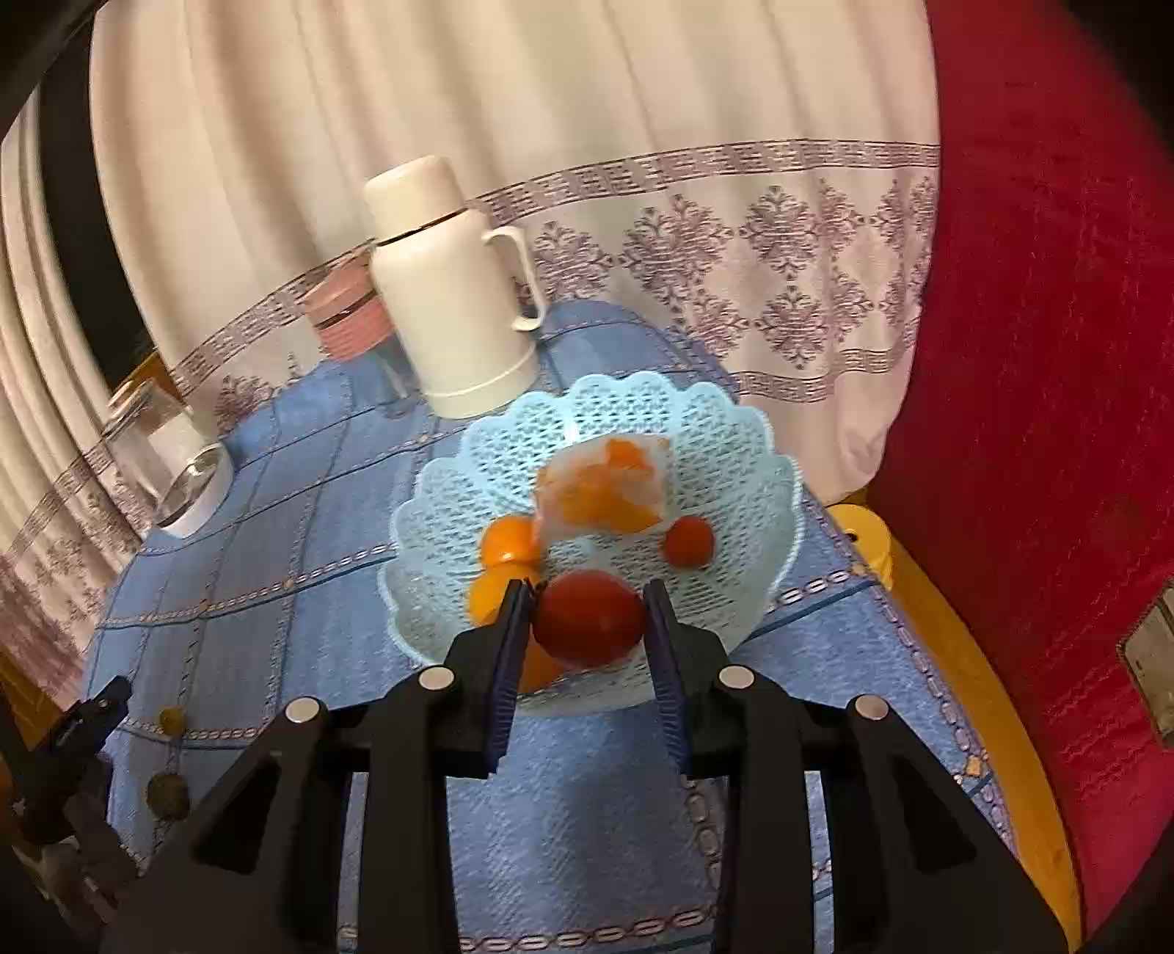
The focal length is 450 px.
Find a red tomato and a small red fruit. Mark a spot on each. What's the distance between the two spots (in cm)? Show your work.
Red tomato: at (588, 619), depth ~ 10.4 cm
Small red fruit: at (687, 542), depth ~ 22.0 cm
Gap across the image ~ 5.1 cm
Depth gap = 22.0 - 10.4 = 11.6 cm
Straight-line distance = sqrt(gap across the image**2 + depth gap**2) = sqrt(5.1**2 + 11.6**2) = 12.7 cm
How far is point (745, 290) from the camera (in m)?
0.64
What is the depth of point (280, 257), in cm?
41.4
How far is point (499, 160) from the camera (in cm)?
46.5
